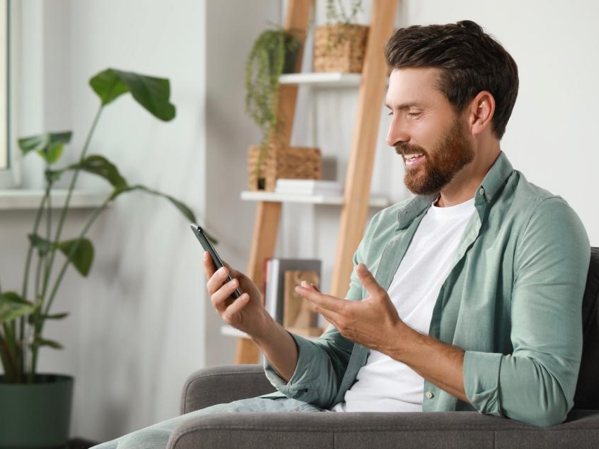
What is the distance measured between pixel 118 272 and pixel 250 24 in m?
1.08

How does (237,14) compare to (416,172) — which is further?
(237,14)

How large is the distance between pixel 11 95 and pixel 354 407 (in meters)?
2.45

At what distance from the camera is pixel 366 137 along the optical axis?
117 inches

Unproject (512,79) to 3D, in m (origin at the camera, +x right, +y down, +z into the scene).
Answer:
(0.40, -0.27, 1.72)

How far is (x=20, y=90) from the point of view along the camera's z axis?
3.68 meters

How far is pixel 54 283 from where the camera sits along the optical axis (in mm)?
3594

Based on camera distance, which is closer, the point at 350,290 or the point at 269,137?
the point at 350,290

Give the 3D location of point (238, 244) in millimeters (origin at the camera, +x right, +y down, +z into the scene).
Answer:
(-227, 74, 3413)

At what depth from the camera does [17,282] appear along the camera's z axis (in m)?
3.51

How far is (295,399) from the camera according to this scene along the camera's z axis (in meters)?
1.81

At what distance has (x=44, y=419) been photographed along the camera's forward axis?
10.3ft

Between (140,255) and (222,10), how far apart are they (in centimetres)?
97

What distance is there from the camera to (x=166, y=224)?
3.41m

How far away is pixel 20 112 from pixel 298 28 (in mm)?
1248

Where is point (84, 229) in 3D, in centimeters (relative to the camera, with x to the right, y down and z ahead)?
(-83, 2, 353)

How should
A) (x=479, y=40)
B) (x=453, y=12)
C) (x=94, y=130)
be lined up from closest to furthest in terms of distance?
(x=479, y=40)
(x=453, y=12)
(x=94, y=130)

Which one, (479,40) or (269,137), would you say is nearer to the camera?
(479,40)

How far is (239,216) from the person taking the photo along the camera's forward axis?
3.41m

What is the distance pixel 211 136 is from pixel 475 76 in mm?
1719

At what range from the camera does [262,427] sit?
4.56 feet

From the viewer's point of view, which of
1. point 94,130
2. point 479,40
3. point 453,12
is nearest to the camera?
point 479,40

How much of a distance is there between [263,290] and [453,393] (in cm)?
165
